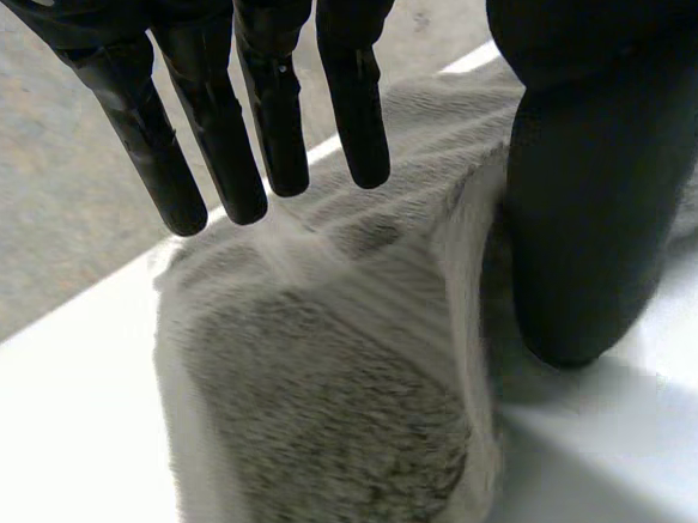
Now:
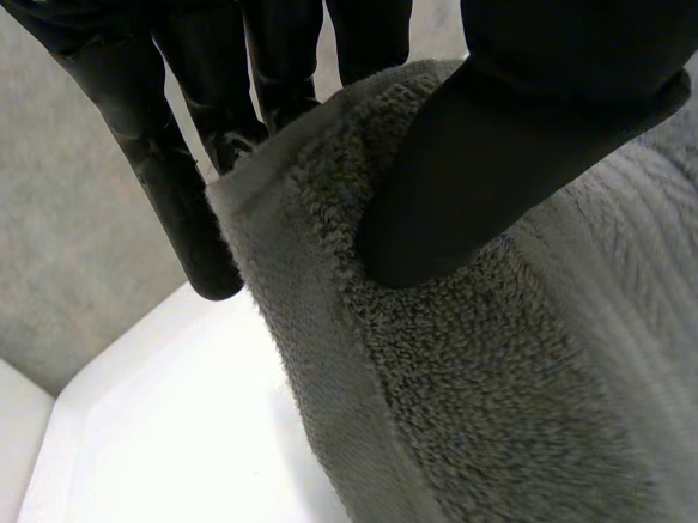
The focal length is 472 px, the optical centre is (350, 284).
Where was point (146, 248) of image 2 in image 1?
[47, 239]
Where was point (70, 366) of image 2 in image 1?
out of view
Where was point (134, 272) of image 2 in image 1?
[28, 266]
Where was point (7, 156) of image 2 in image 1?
out of view
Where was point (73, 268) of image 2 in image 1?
out of view
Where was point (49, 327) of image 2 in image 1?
out of view
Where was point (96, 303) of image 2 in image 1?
out of view
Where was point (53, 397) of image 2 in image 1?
out of view
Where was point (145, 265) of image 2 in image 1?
[43, 259]
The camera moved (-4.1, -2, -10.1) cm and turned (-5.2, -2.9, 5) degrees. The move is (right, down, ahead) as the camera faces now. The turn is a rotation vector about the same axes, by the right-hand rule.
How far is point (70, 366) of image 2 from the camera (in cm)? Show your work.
Same point in image 1: out of view, so can't triangulate
Depth ≈ 62.4 cm
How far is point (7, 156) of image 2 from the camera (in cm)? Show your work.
Same point in image 1: out of view, so can't triangulate
Depth ≈ 54.1 cm
